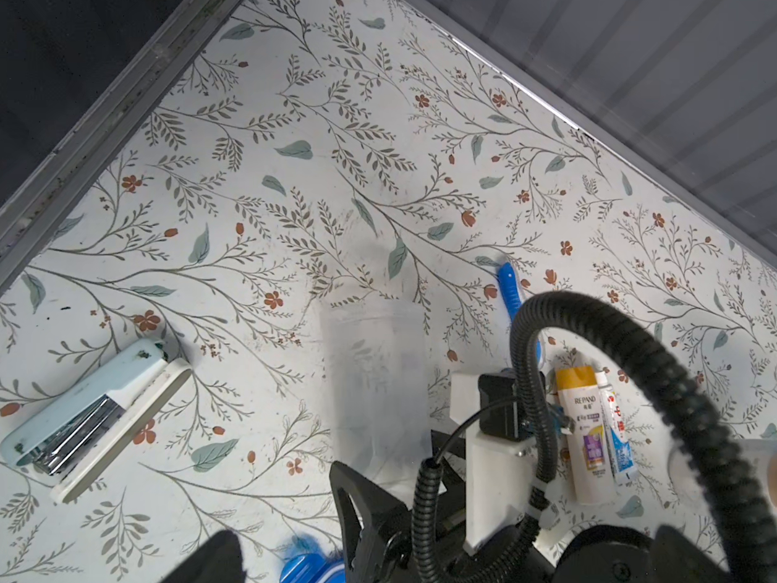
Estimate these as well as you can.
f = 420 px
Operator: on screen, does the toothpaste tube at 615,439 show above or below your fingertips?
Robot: above
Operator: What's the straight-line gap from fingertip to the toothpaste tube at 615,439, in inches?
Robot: 14.7 inches
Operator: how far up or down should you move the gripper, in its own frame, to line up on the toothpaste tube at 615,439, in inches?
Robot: down: 8.1 inches
